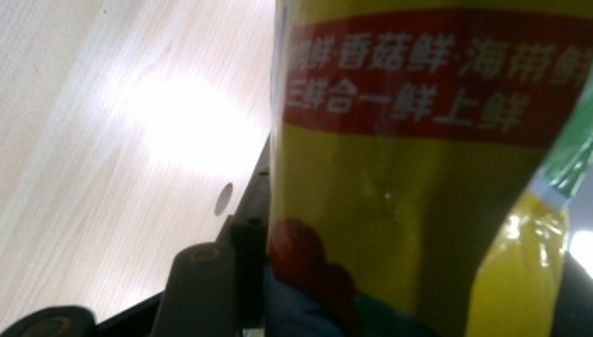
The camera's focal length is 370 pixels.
From the viewpoint of this photo, point [102, 121] is nine inches away.
Looking through the camera, the yellow packet at [418, 176] is about two inches away.
Measured in 3D, the distance from point [131, 2] to the yellow packet at [418, 176] is nine inches.
The actual distance between point [16, 205] and point [92, 33] is close to four inches.
Between point [194, 79] and point [17, 102], the greater distance from the camera belongs to point [194, 79].
